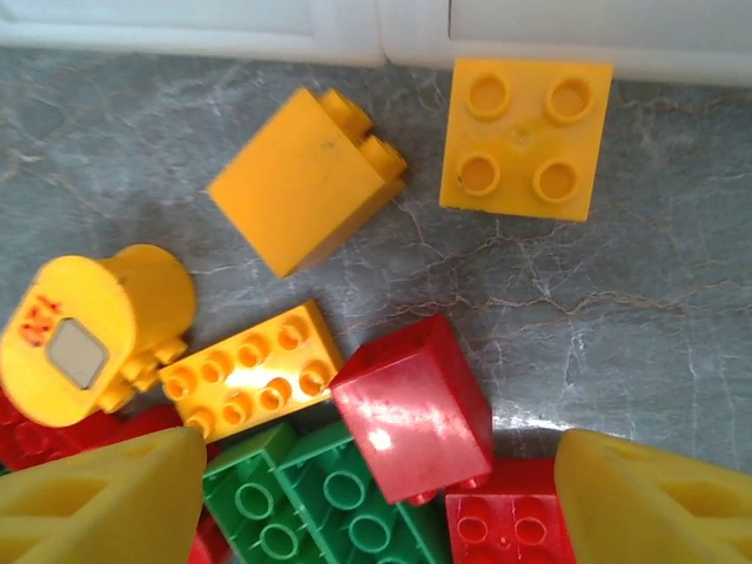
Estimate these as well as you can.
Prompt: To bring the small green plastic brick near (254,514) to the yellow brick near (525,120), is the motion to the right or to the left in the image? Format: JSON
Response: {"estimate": "right"}

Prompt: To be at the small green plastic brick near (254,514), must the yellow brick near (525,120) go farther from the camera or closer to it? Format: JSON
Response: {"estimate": "farther"}

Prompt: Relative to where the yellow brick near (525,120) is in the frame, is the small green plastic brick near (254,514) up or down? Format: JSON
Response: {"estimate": "down"}

